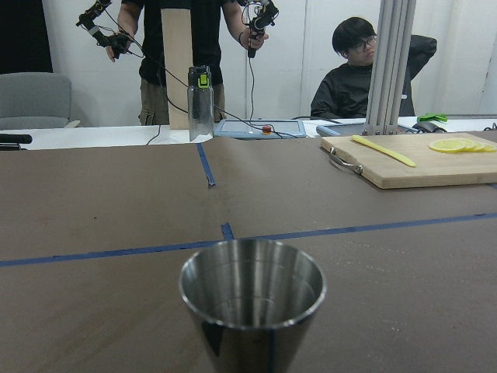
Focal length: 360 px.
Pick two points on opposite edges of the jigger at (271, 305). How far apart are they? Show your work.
Real size ~ 4.2 cm
Edges: (186, 305), (320, 305)
Apparent size = 320 - 186 = 134 px
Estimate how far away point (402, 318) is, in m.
0.27
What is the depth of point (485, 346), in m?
0.24
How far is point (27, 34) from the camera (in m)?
2.12
